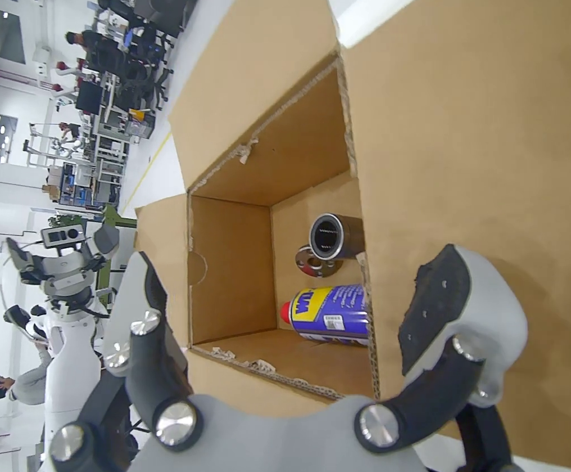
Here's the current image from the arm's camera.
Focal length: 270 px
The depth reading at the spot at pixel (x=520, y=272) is 95 millimetres.
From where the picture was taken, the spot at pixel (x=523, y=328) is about 67 millimetres away.
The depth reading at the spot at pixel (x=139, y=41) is 3636 millimetres.
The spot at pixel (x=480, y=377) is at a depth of 68 millimetres.
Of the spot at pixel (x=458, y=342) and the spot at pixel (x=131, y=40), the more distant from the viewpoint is the spot at pixel (x=131, y=40).
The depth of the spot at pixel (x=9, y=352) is 4025 millimetres.
